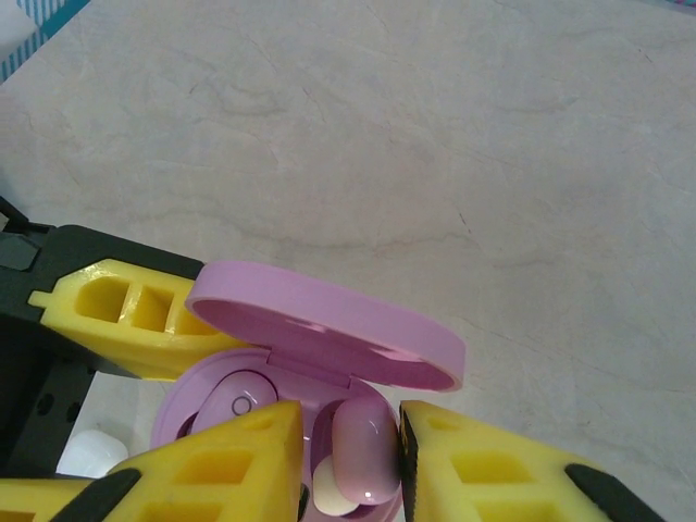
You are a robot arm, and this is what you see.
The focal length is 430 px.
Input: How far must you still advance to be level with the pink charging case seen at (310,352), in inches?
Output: Around 0.6 inches to go.
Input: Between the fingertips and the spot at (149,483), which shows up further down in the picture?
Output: The spot at (149,483) is further down in the picture.
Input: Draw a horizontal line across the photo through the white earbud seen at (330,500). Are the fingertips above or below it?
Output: The fingertips appear above the white earbud seen at (330,500) in the photo.
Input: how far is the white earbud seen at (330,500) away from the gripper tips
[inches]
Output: Roughly 0.6 inches.
